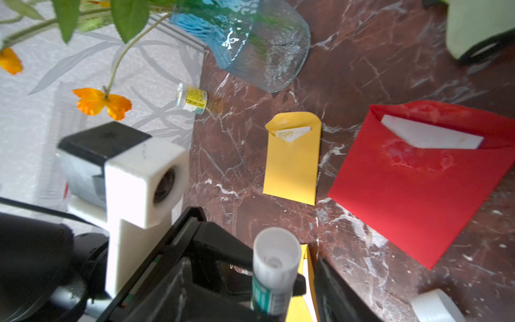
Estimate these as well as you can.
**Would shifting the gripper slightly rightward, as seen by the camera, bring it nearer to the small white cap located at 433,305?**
Yes

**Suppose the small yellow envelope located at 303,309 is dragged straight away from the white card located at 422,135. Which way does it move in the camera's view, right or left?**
Left

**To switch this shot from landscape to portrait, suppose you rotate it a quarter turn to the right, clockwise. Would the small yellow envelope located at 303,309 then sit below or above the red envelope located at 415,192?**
Above

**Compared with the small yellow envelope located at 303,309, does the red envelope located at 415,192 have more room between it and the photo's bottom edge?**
Yes

